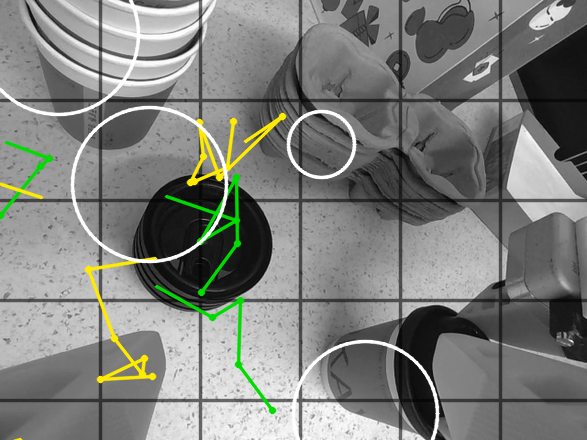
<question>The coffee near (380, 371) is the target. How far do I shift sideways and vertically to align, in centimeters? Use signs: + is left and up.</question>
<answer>-5.4, -12.1</answer>
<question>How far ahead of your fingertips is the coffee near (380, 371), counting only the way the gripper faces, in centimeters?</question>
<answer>9.5</answer>
